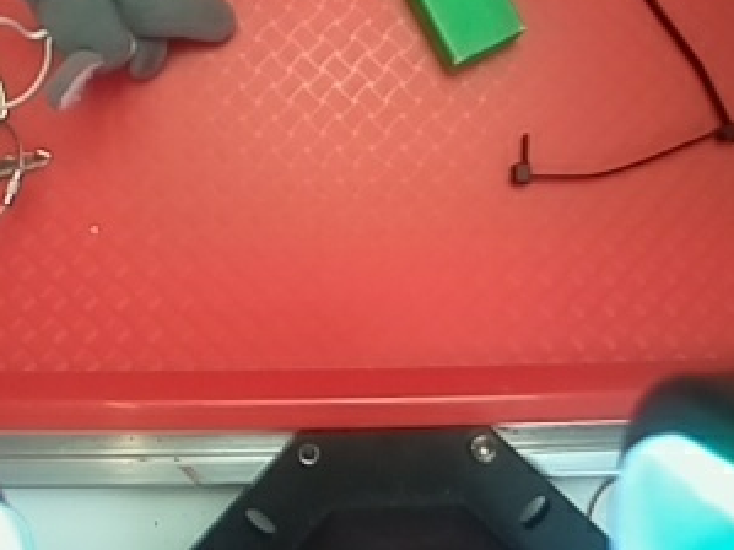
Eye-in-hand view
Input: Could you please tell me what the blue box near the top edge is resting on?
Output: The box is actually green, and it is resting on a red textured surface.
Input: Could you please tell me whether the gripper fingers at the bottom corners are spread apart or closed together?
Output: Spread apart
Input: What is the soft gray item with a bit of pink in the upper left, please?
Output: A plush toy
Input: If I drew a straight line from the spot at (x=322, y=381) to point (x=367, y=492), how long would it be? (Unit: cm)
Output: About 3.9 cm.
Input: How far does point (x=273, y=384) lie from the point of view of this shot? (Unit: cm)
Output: I'd estimate 27.9 cm.
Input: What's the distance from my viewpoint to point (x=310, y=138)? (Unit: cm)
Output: Approximately 28.6 cm.
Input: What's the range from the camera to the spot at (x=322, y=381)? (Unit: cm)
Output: 28.1 cm or so.
